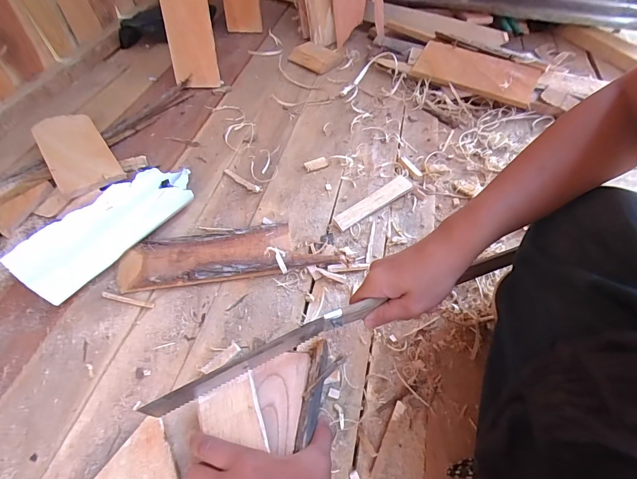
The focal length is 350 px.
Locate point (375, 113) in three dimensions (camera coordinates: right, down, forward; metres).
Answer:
(0.120, -0.264, 0.738)

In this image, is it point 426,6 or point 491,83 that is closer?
point 491,83

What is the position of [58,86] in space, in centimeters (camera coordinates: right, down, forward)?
(-57.7, -34.0, 78.2)

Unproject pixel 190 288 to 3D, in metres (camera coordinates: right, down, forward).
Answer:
(-0.179, 0.068, 0.491)

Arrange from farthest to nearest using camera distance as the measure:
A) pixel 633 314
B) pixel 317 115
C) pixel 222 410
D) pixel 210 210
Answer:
pixel 317 115
pixel 210 210
pixel 222 410
pixel 633 314

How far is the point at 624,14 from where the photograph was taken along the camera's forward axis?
852 mm

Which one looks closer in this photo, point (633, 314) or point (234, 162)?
point (633, 314)

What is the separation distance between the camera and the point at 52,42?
82.2 cm

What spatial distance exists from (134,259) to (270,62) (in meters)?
0.617

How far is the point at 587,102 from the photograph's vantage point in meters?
0.328

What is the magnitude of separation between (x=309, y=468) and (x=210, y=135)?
592 millimetres

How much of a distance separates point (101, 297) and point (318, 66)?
678 mm

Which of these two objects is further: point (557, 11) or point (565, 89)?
point (557, 11)

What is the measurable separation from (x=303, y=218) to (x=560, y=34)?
2.880ft

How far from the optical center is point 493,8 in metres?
0.875

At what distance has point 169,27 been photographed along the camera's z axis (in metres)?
0.772

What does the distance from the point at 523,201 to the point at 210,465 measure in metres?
0.363

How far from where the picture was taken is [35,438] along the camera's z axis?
0.375 metres

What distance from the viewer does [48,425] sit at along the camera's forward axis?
384 mm

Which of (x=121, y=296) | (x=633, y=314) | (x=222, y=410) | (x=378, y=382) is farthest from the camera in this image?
(x=121, y=296)

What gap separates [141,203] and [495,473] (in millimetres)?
550

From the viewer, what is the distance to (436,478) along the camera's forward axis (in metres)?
0.362

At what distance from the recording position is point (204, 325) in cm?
45.8
